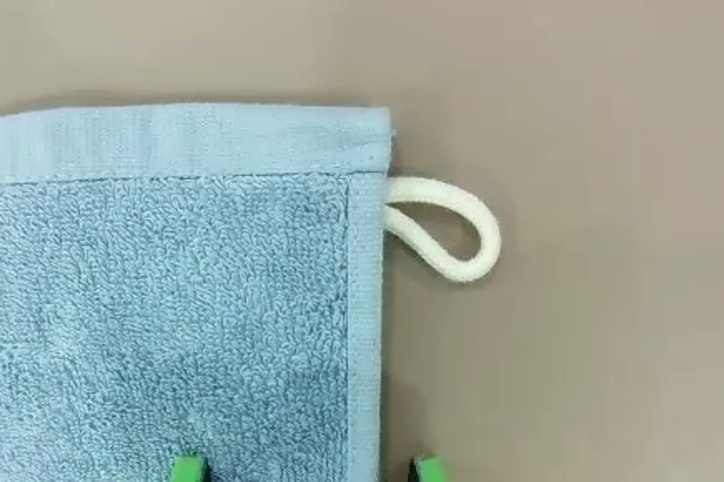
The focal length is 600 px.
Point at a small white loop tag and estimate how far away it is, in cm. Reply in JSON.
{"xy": [403, 188], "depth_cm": 13.1}
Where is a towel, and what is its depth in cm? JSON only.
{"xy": [22, 309], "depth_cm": 14.9}
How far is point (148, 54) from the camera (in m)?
0.130
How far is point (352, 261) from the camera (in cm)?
13.3
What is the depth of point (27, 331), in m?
0.150
